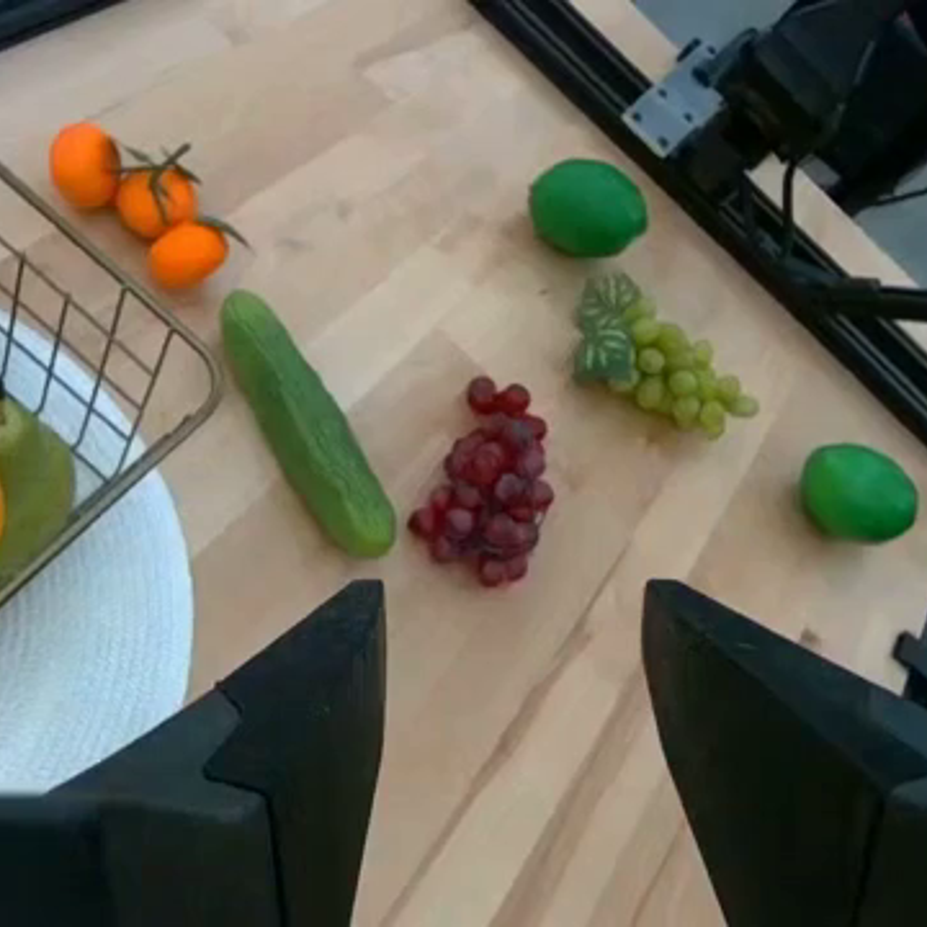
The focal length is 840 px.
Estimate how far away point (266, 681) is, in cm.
7.4
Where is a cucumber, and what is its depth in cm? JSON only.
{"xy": [302, 421], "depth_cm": 44.8}
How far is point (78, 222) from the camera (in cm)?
47.1
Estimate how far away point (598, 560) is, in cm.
53.0
